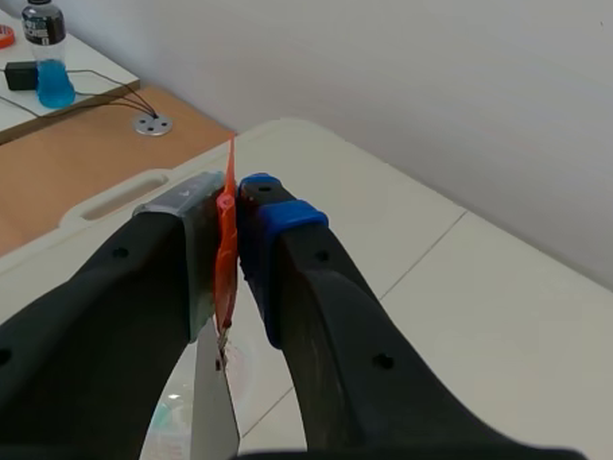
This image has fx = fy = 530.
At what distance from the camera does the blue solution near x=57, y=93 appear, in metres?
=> 1.028
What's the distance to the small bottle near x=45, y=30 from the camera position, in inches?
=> 36.6
